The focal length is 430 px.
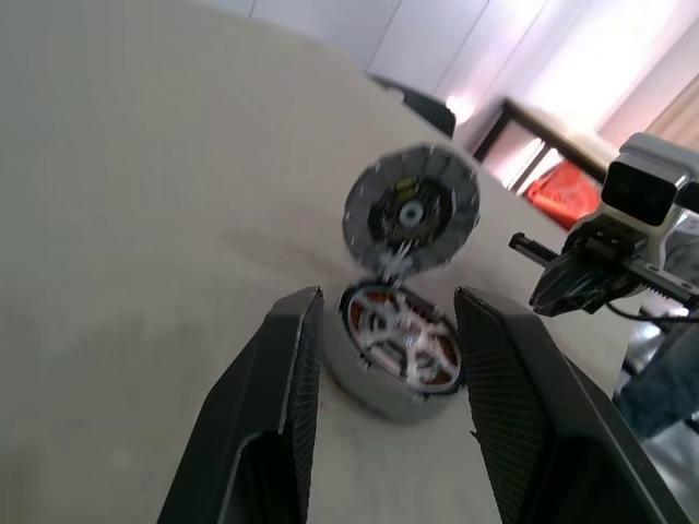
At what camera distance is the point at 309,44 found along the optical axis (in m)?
0.77

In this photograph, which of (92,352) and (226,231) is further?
(226,231)

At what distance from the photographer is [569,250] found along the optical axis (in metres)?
0.29

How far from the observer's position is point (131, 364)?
17.4 cm

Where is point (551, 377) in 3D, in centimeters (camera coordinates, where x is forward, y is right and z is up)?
(6.6, 3.2, -1.7)

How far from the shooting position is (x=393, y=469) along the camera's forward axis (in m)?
0.19

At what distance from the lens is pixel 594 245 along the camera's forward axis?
28.4 cm

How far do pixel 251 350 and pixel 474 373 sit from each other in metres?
0.05

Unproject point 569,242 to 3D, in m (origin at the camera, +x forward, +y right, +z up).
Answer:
(0.300, 0.157, 0.016)

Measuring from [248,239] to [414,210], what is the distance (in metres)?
0.11

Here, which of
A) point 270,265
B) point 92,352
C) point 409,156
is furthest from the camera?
point 270,265

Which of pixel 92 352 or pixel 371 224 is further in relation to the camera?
pixel 371 224

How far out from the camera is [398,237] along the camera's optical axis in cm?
24.9

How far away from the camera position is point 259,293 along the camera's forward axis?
243 millimetres

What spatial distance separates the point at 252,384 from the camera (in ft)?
0.22

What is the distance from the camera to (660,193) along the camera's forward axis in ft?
0.85

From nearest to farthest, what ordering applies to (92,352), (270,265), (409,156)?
(92,352)
(409,156)
(270,265)

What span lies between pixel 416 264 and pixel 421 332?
0.04 meters

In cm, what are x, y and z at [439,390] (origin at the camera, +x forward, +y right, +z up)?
(21.6, 4.7, -6.3)

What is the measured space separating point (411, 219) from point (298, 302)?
16.6 cm

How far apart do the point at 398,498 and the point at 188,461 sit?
14.9cm

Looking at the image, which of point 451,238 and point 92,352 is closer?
point 92,352

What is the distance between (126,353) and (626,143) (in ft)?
1.02
